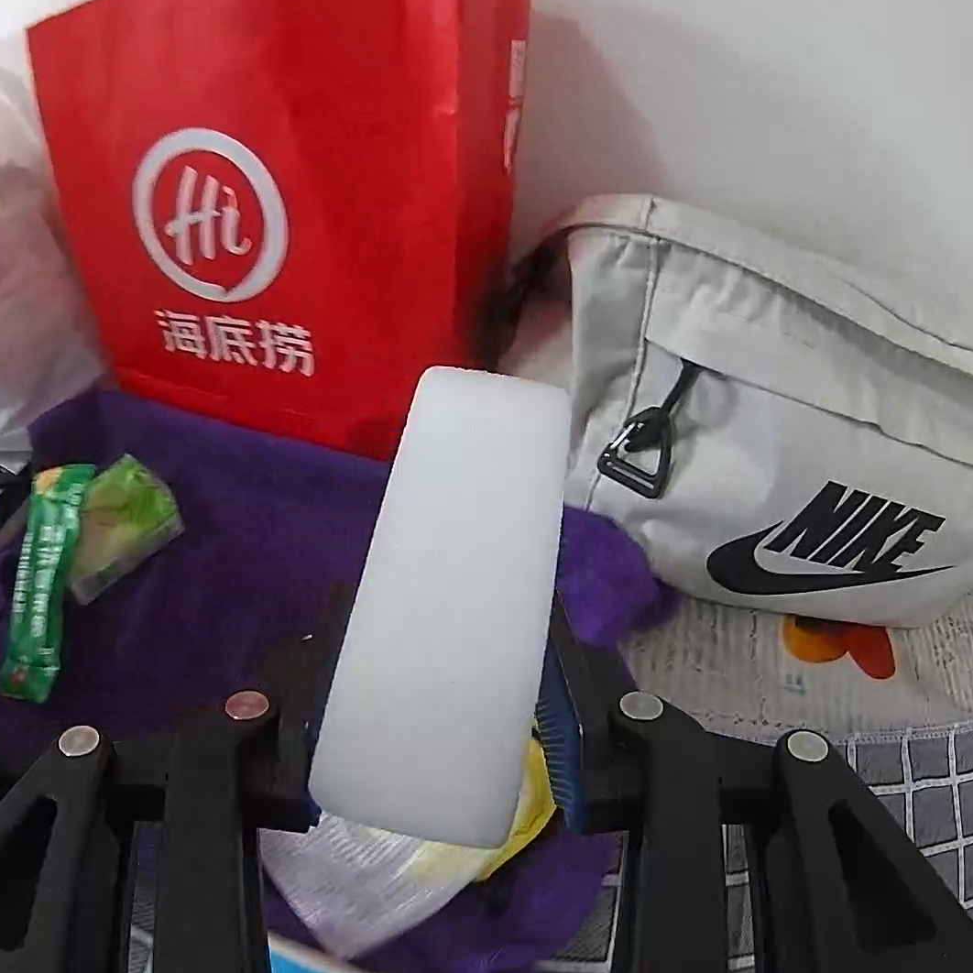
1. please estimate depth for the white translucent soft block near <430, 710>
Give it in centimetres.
That's 7.7 centimetres.
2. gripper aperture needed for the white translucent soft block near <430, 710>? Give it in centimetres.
I'd estimate 3.0 centimetres.
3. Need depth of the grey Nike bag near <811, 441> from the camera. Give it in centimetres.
That's 20.0 centimetres.
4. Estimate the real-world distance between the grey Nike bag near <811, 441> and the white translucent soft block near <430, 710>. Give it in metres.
They're about 0.203 metres apart.
